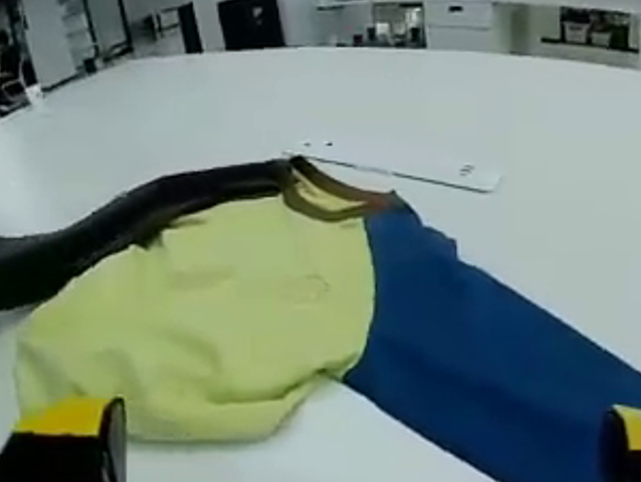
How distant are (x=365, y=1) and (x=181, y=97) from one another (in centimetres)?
185.6

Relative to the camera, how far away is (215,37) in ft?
10.27

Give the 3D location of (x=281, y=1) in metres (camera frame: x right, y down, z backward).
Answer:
(-0.273, -1.538, -2.623)

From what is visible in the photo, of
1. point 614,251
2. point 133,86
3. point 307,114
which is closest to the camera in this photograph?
point 614,251

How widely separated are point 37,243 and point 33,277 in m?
0.04

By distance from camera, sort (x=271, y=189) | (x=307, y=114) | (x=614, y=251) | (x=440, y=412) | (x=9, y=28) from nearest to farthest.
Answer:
(x=440, y=412)
(x=614, y=251)
(x=271, y=189)
(x=307, y=114)
(x=9, y=28)

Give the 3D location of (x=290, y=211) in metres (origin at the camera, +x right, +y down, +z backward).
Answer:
(-0.031, -0.031, -0.474)

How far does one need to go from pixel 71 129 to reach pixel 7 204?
38.2cm

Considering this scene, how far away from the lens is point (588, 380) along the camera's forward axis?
24.0 cm

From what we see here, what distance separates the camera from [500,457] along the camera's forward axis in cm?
21.9

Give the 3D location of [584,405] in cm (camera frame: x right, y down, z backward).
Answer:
(15.5, 10.3, -22.6)

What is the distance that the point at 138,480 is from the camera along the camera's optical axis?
9.51 inches

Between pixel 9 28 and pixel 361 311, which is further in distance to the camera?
pixel 9 28

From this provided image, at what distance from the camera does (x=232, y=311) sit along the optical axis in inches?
13.62

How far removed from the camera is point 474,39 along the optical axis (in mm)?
2099

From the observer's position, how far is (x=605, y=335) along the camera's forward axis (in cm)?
26.7

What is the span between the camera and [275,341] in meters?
0.31

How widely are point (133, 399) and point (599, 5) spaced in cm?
244.0

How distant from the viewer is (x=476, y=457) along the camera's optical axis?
0.22 metres

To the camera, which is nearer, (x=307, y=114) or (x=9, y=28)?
(x=307, y=114)

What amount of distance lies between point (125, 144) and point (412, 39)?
9.124ft

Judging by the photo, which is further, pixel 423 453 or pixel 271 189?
pixel 271 189

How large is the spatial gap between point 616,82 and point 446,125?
390mm
